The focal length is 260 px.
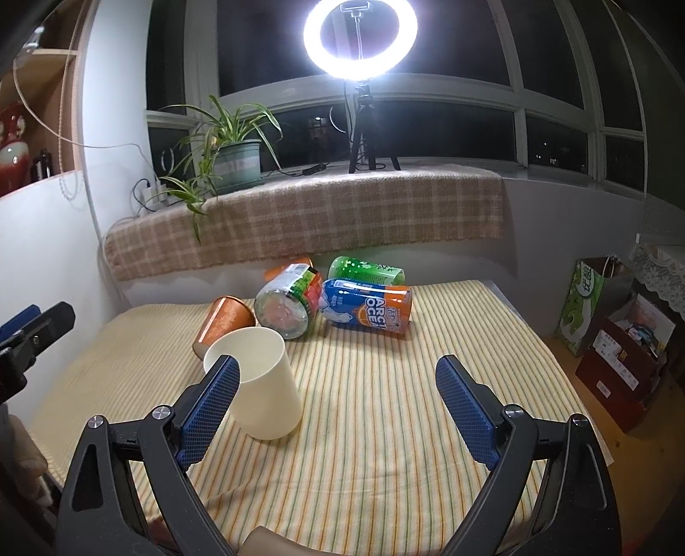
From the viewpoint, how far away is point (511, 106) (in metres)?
0.891

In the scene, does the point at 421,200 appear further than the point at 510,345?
Yes

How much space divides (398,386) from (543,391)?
173mm

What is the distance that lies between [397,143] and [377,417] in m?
1.168

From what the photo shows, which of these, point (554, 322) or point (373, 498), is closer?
point (373, 498)

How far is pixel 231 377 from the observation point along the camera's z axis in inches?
4.07

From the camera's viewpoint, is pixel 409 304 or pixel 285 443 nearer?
pixel 285 443

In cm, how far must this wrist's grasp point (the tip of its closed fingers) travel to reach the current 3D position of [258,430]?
14.3

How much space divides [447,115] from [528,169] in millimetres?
526

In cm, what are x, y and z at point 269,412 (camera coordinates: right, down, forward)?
(-5.7, 10.8, 19.7)

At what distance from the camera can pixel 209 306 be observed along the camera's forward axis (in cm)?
47.1

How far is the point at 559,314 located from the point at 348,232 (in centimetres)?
64.3

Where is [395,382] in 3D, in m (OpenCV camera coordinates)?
(0.064, 0.109, 0.271)

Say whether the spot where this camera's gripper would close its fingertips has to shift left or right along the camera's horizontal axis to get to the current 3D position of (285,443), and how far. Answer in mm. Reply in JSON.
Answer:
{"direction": "left", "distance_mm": 51}

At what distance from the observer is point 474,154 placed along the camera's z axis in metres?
1.063

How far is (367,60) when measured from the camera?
388mm

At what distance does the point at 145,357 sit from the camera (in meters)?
0.336

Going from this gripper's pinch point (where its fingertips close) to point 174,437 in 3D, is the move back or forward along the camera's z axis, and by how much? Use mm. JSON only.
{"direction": "back", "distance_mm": 70}

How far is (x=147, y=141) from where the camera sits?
24.06 inches

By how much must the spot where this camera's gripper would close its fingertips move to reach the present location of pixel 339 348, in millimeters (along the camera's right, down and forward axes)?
(1, 48, 206)

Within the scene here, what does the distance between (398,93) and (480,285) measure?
101.0 cm

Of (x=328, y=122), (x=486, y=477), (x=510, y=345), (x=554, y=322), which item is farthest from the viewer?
(x=328, y=122)

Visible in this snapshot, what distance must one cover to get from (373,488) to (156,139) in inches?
44.62

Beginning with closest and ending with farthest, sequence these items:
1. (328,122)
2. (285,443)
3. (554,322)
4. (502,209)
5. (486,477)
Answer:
(486,477) < (285,443) < (502,209) < (554,322) < (328,122)

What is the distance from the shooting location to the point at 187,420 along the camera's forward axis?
0.065 metres

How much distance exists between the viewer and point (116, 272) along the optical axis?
50.2 cm

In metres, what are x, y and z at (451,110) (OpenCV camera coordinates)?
(0.547, -0.833, 0.974)
